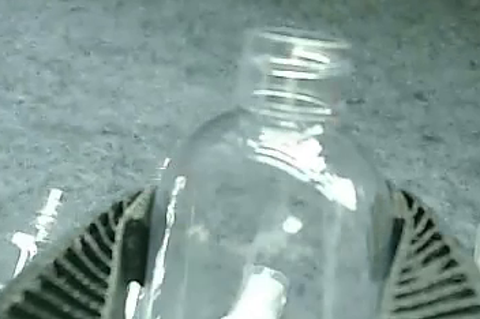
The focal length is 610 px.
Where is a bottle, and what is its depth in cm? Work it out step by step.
Location: (267, 191)
Opposite edges: (152, 211), (390, 242)
Apparent size = sqrt((390 - 152)**2 + (242 - 211)**2) = 240 px
Physical size ~ 4.4 cm
Depth = focal length * physical size / apparent size = 610 * 4.4 / 240 = 11.2 cm
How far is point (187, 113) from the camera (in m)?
0.305
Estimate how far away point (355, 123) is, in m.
0.300
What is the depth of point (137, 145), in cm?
29.1
